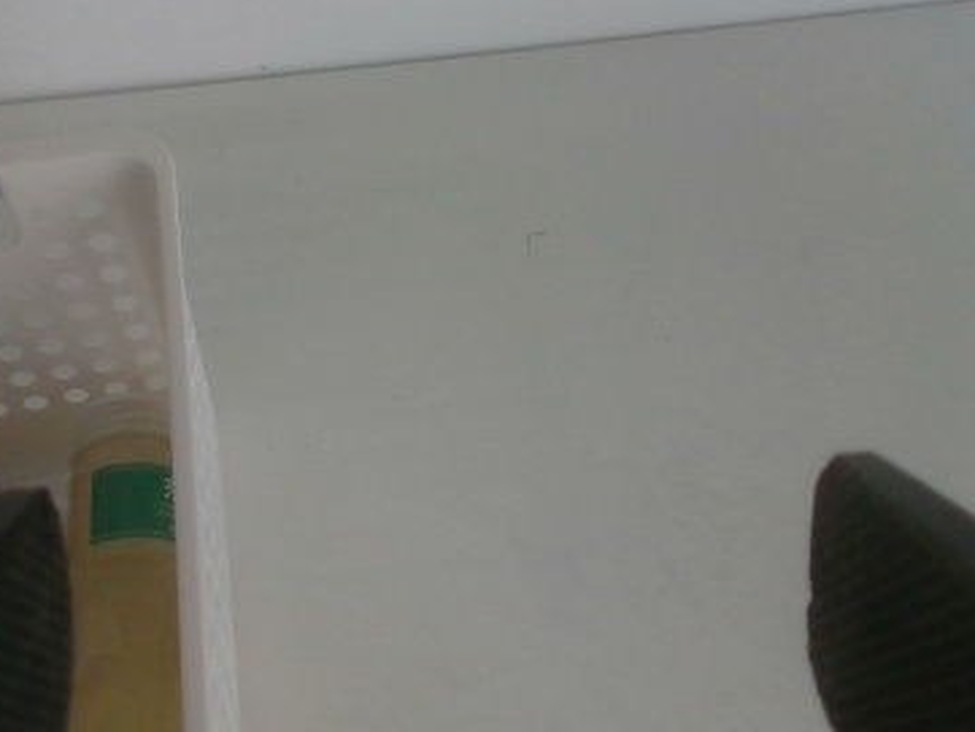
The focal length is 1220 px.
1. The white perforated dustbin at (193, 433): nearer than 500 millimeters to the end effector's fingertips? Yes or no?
yes
